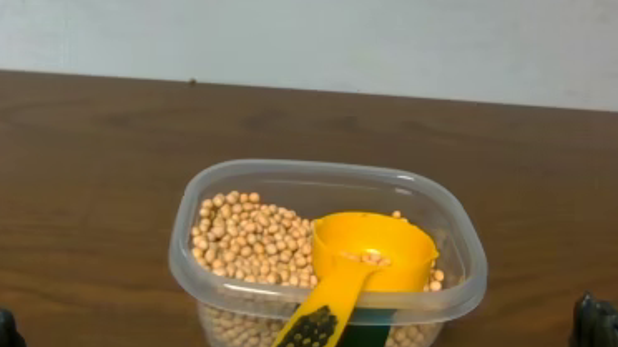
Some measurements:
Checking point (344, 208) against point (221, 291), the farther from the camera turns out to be point (344, 208).
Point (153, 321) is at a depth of 30.5 cm.
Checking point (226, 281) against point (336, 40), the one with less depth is point (226, 281).
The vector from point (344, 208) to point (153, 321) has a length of 13.1 cm.
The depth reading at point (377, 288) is 25.8 cm.
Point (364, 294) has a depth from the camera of 24.3 cm.
